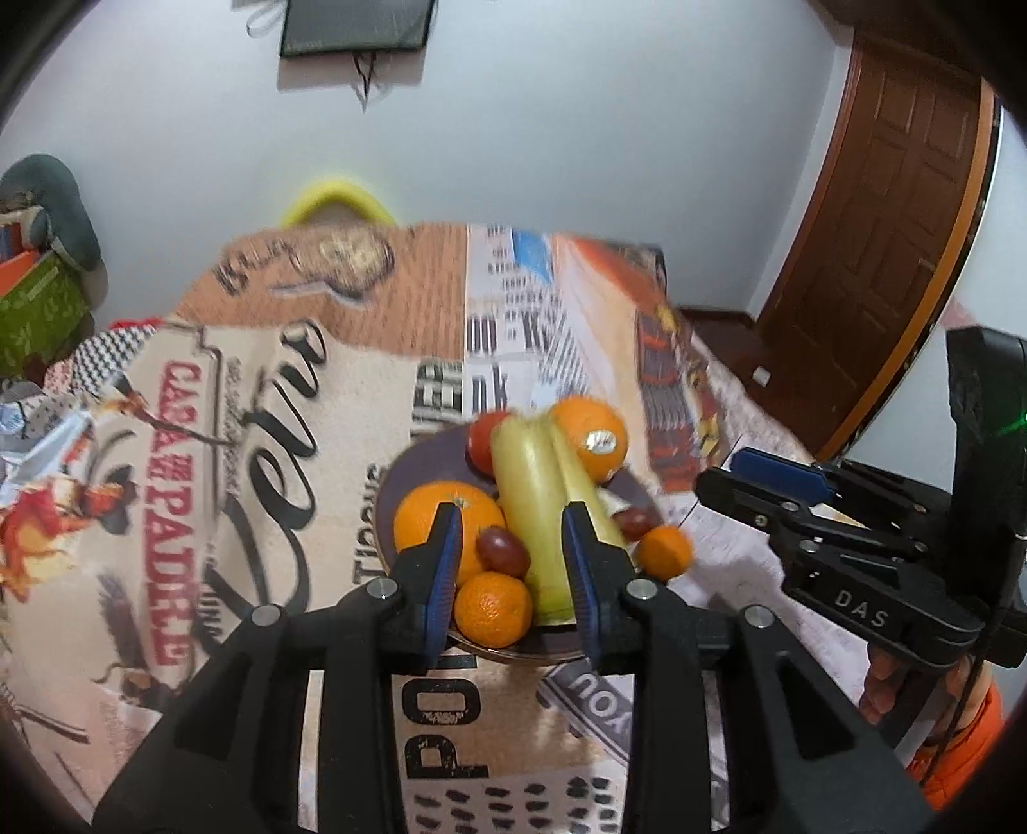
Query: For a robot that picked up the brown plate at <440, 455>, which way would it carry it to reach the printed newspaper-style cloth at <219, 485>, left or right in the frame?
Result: left
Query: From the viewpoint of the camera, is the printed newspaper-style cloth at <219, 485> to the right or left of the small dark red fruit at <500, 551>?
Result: left
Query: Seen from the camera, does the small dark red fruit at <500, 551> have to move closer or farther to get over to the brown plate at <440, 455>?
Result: farther
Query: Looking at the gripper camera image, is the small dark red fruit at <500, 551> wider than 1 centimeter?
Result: yes
